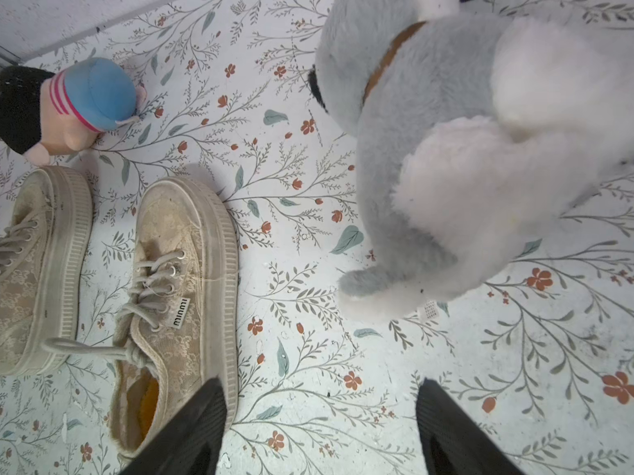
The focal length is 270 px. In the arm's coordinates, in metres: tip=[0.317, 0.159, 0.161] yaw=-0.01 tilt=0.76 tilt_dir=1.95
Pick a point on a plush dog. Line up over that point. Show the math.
Plush dog: at (492, 111)
Going straight down, the gripper lands at: (382, 346)
Offset right in the picture ≈ 0.073 m
Offset up in the picture ≈ 0.119 m
Picture right, in the arm's axes = (cos(yaw), sin(yaw)) = (cos(-0.01), sin(-0.01)) = (1.000, -0.010)
Picture up, in the arm's axes = (-sin(yaw), cos(yaw)) = (0.010, 1.000)
Move = offset right · picture right + offset up · picture up = 0.073 · (1.000, -0.010) + 0.119 · (0.010, 1.000) = (0.074, 0.118) m
Target = tip + move = (0.317, 0.159) + (0.074, 0.118) = (0.391, 0.277) m
Length of the move = √(0.074² + 0.118²) = 0.139 m
Lined up already (within 0.02 m)? 0.139 ≥ 0.02, so no
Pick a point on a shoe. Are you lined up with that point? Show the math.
Shoe: at (17, 285)
Going straight down, the gripper lands at: (382, 346)
Offset right in the picture ≈ -0.401 m
Offset up in the picture ≈ 0.049 m
Picture right, in the arm's axes = (cos(yaw), sin(yaw)) = (cos(-0.01), sin(-0.01)) = (1.000, -0.010)
Picture up, in the arm's axes = (-sin(yaw), cos(yaw)) = (0.010, 1.000)
Move = offset right · picture right + offset up · picture up = -0.401 · (1.000, -0.010) + 0.049 · (0.010, 1.000) = (-0.401, 0.053) m
Target = tip + move = (0.317, 0.159) + (-0.401, 0.053) = (-0.084, 0.212) m
Length of the move = √((-0.401)² + 0.053²) = 0.404 m
Lined up (within 0.02 m)? 0.404 ≥ 0.02, so no
